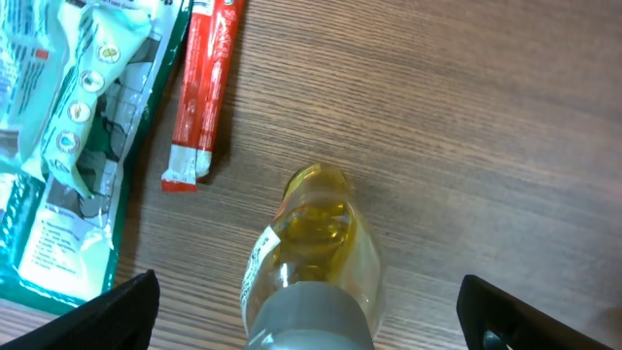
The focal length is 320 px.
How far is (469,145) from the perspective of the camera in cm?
21.0

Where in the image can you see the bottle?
(316, 242)

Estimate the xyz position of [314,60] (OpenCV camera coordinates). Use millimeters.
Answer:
(4, -74, 207)

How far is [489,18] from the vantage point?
19.8 cm

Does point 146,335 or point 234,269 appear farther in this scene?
point 234,269

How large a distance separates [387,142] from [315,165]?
51 millimetres

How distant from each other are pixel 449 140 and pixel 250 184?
5.46 inches

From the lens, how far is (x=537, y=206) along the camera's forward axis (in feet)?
0.703

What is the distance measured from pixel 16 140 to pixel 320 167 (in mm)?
181

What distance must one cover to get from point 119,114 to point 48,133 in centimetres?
3.9

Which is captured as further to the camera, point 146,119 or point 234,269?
point 234,269

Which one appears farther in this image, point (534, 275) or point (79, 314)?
point (534, 275)

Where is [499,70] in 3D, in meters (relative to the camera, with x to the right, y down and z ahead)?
(0.124, -0.067, 0.202)

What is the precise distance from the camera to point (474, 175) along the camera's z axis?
0.699 feet

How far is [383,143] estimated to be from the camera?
21.3cm

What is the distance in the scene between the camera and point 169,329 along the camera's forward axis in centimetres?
24.1

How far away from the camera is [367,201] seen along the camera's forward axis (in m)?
0.219

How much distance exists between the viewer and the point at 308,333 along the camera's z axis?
0.220ft
